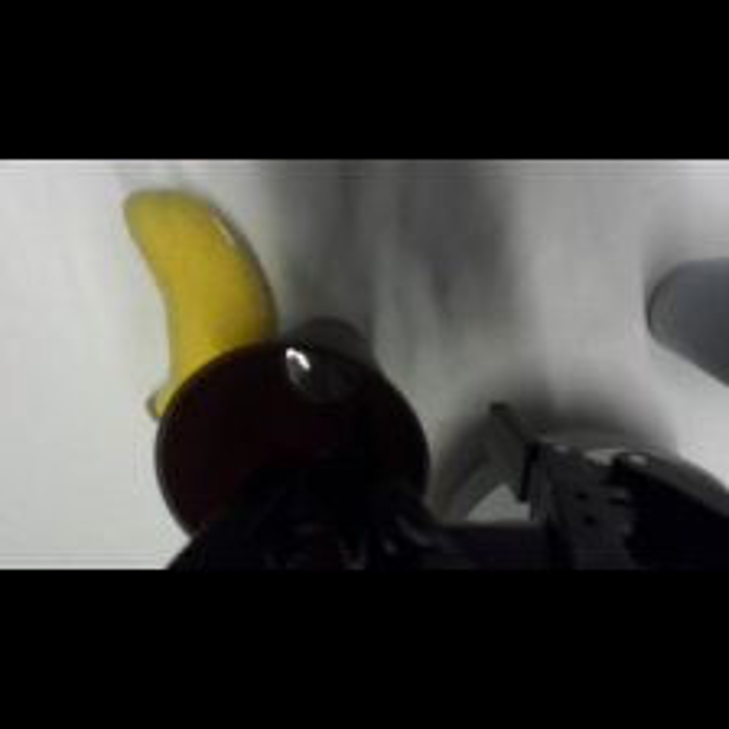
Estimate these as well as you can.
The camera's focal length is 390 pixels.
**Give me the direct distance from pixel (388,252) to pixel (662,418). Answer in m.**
They're about 0.214 metres apart.

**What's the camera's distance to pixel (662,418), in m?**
Maybe 0.264 metres.

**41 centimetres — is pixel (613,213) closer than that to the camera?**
Yes

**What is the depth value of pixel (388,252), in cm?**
Its depth is about 23.8 centimetres.

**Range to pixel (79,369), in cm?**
Close to 26.5 centimetres.

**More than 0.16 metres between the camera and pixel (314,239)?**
Yes

